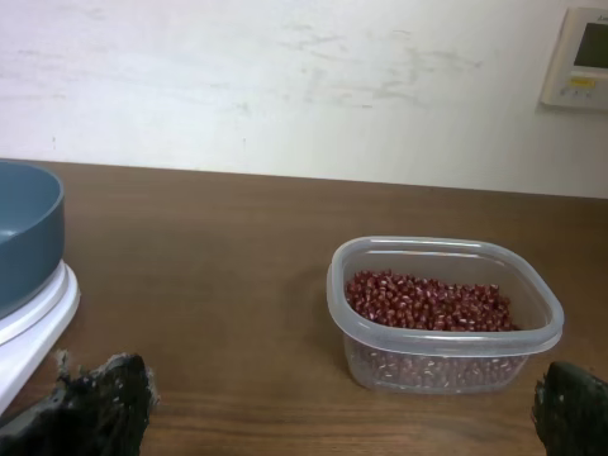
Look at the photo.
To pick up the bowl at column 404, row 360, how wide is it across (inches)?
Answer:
6.1
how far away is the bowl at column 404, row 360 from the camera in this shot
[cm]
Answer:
26.8
